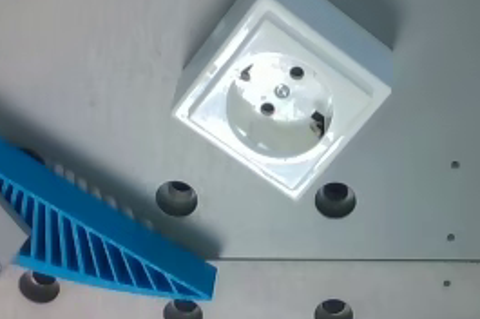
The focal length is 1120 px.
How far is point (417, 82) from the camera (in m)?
0.46
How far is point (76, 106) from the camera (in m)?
0.46
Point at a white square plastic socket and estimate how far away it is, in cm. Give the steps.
Position in the image: (288, 77)
Opposite edges: (230, 154), (339, 12)
Span in pixels = sqrt((339 - 230)**2 + (154 - 12)**2) = 179 px
Actual span ~ 7.0 cm
Depth = focal length * actual span / span in pixels = 1120 * 7.0 / 179 = 43.8 cm
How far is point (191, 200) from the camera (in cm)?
49.0
